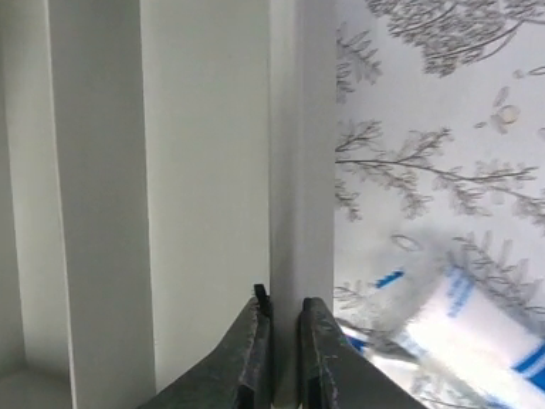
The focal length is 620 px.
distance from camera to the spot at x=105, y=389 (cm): 19
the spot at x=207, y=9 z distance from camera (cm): 18
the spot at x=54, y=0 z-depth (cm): 17
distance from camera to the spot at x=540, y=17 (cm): 21
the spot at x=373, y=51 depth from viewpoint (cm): 23
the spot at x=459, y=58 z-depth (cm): 22
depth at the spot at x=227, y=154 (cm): 18
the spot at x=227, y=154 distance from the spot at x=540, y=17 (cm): 12
